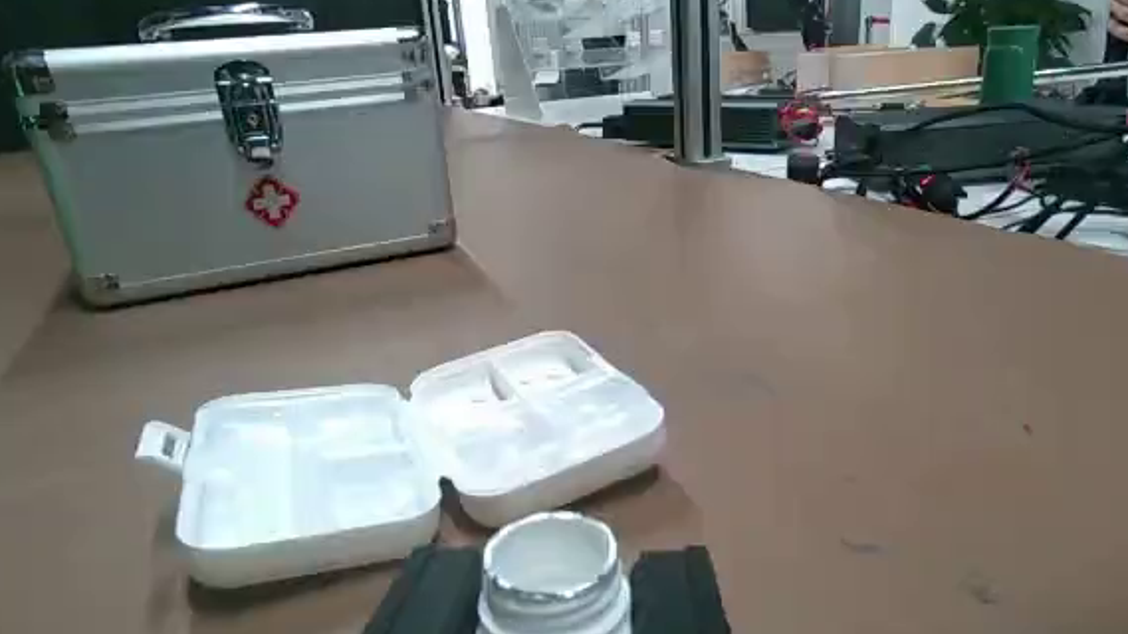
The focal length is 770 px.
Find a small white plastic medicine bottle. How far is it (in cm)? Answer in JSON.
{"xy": [556, 633], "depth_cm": 12.1}
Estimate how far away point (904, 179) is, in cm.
65.4
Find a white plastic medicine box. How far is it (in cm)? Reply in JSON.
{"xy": [306, 480], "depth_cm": 25.4}
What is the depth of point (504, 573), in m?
0.130
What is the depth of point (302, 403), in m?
0.303
